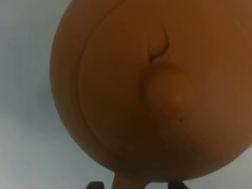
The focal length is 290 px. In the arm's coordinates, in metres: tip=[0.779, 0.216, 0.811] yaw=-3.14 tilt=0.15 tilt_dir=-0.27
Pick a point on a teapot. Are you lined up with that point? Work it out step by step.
Teapot: pixel (167, 86)
Going straight down, the gripper lands at: (150, 132)
Error right in the image ~ 0.011 m
Error up in the image ~ 0.049 m
Image right, in the arm's axes = (cos(yaw), sin(yaw)) = (cos(-3.14), sin(-3.14)) = (-1.000, -0.002)
Image up, in the arm's axes = (-sin(yaw), cos(yaw)) = (0.002, -1.000)
Move = error right * image right + error up * image up = 0.011 * (-1.000, -0.002) + 0.049 * (0.002, -1.000) = (-0.011, -0.049) m
New position = tip + move = (0.779, 0.216) + (-0.011, -0.049) = (0.768, 0.167) m
Distance to move = sqrt((-0.011)**2 + (-0.049)**2) = 0.050 m
Lined up (within 0.02 m)? 0.050 >= 0.02, so no
